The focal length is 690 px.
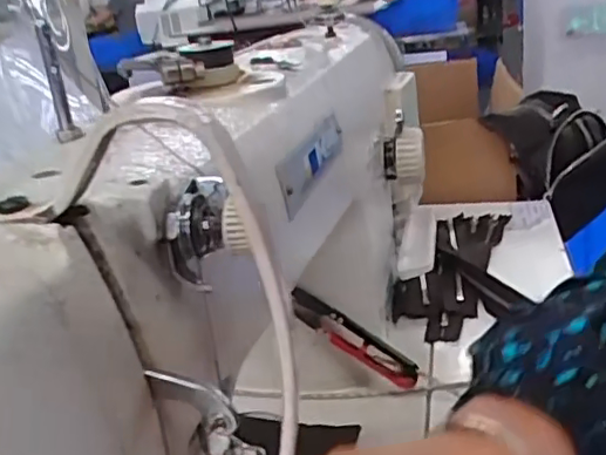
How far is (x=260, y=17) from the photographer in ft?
8.77

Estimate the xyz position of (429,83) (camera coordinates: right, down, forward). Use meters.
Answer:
(0.185, -0.210, 1.018)

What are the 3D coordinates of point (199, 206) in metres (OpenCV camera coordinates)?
(-0.027, -0.005, 0.178)

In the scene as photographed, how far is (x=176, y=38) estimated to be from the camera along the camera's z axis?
2.42 meters

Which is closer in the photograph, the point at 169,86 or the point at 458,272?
the point at 169,86

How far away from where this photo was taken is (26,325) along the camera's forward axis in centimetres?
13.2

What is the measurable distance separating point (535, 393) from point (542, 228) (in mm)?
407

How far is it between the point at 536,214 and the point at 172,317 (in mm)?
591

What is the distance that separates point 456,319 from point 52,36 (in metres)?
0.44

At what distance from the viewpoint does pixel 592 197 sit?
76.1cm

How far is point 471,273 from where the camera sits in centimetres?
57.5

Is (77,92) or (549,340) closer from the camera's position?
(549,340)

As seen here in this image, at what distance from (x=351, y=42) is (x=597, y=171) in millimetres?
377

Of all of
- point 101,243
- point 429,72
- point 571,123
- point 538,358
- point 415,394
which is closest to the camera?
point 101,243

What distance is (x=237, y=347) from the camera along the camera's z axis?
245 mm

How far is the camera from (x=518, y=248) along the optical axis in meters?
0.65

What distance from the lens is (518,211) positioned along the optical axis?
0.71 meters

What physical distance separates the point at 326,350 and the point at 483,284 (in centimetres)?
17.7

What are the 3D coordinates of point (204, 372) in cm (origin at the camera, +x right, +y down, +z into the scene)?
(-2.7, 4.0, 18.9)

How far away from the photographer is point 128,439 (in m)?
0.15

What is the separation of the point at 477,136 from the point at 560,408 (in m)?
0.43

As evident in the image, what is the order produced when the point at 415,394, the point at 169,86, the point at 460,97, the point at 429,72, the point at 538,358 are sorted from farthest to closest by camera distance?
1. the point at 460,97
2. the point at 429,72
3. the point at 415,394
4. the point at 538,358
5. the point at 169,86

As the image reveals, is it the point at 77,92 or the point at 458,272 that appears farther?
the point at 77,92
